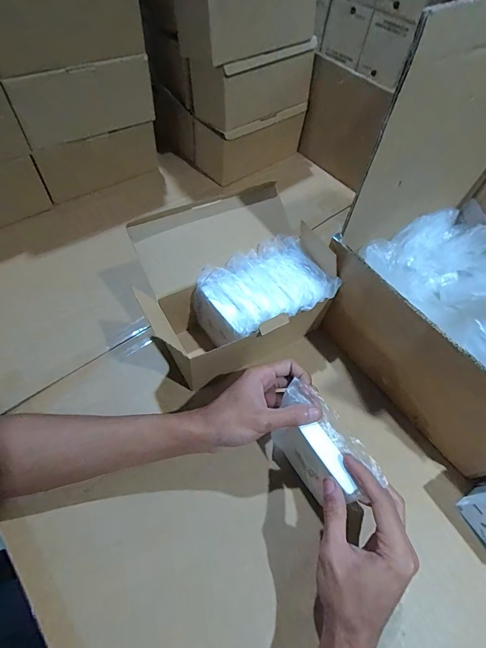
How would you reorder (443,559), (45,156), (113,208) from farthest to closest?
(113,208), (45,156), (443,559)

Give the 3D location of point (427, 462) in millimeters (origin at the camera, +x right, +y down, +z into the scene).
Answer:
(230, 173, 421)

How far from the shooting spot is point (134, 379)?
446mm

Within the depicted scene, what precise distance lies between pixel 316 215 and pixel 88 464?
0.555 m

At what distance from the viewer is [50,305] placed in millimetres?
491

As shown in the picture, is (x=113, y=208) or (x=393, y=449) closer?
(x=393, y=449)

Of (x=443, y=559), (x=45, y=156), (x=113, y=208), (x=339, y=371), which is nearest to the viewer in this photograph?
(x=443, y=559)

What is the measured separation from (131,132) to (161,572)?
2.147 feet

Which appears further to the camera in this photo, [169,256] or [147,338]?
[147,338]

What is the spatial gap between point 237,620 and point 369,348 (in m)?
0.336

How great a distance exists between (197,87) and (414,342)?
64.2 cm

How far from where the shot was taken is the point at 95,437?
1.104 feet

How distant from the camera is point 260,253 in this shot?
0.440 m

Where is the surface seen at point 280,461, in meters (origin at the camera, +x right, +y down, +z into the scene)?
(0.045, 0.165, 0.402)

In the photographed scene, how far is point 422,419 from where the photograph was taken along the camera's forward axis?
1.396 ft

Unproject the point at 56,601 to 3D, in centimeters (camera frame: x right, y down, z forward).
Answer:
(-18.0, 26.7, 32.5)

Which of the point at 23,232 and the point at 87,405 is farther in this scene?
the point at 23,232

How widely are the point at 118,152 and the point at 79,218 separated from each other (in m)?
0.139

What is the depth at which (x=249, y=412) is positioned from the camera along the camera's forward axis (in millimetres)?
340

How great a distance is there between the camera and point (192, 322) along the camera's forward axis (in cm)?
48.2

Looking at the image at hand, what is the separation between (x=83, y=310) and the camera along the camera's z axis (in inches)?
19.71

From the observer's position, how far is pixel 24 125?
483 millimetres

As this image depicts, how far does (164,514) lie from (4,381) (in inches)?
10.24
